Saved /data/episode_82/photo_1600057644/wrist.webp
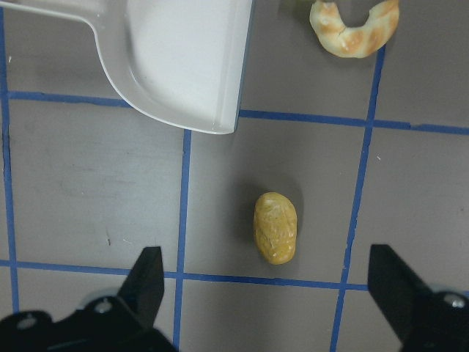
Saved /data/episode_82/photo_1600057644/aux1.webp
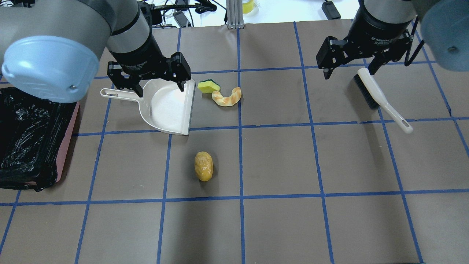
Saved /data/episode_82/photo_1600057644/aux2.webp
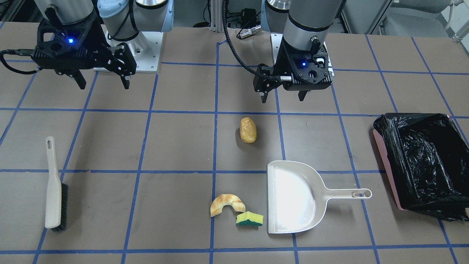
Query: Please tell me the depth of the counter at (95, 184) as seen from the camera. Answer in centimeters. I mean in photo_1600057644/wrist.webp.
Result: ~45.9 centimeters
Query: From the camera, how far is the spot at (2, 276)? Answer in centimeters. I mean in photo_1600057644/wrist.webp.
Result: ~46.9 centimeters
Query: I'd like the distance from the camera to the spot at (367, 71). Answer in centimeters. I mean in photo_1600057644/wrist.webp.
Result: ~45.1 centimeters
